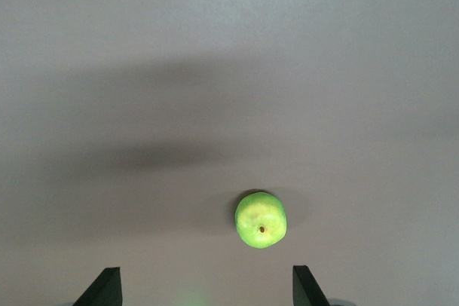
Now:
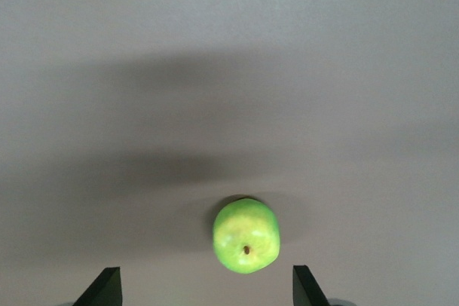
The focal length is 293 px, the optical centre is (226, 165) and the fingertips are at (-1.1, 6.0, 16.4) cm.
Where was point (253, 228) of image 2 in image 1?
[267, 213]
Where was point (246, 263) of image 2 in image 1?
[261, 239]
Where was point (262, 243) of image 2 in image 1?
[274, 223]
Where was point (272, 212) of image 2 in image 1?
[280, 201]
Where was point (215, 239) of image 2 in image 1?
[238, 221]
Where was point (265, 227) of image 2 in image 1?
[276, 211]
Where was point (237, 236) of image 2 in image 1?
[255, 218]
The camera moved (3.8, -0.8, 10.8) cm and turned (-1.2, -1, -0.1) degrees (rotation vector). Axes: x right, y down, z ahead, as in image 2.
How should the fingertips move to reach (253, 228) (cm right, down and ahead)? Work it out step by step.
In image 1: (267, 213)
Lens distortion: small
With the camera's turn undone = (267, 213) rotated by (1.2, 1, 0.1) degrees = (272, 207)
Shift in y = 207 - 228 = -21 px
Pixels from centre = 207 - 165 = 42 px
Depth = (focal length * move down - pixels from centre * move ahead) / shift = (293 * (-0.8) - 42 * 10.8) / (-21) = (-234.4 - 453.6) / (-21) = -688 / (-21) = 32.8 cm
Right of the camera = (x - centre x) * depth / focal length = (253 - 226) * 32.8 / 293 = 3.0 cm
Down from the camera = (y - centre y) * depth / focal length = (228 - 165) * 32.8 / 293 = 7.1 cm
From the fingertips = (right, down, depth) - fingertips = (3.0, 7.1, 32.8) - (-1.1, 6.0, 16.4) = (4.1, 1.1, 16.4) cm
Would the fingertips close on that exact spot? no
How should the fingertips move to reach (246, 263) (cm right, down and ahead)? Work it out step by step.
In image 1: (261, 239)
Lens distortion: small
With the camera's turn undone = (261, 239) rotated by (1.2, 1, 0.1) degrees = (266, 233)
Shift in y = 233 - 263 = -30 px
Pixels from centre = 233 - 165 = 68 px
Depth = (focal length * move down - pixels from centre * move ahead) / shift = (293 * (-0.8) - 68 * 10.8) / (-30) = (-234.4 - 734.4) / (-30) = -968.8 / (-30) = 32.3 cm
Right of the camera = (x - centre x) * depth / focal length = (246 - 226) * 32.3 / 293 = 2.2 cm
Down from the camera = (y - centre y) * depth / focal length = (263 - 165) * 32.3 / 293 = 10.8 cm
From the fingertips = (right, down, depth) - fingertips = (2.2, 10.8, 32.3) - (-1.1, 6.0, 16.4) = (3.3, 4.8, 15.9) cm
Would the fingertips close on that exact spot? no
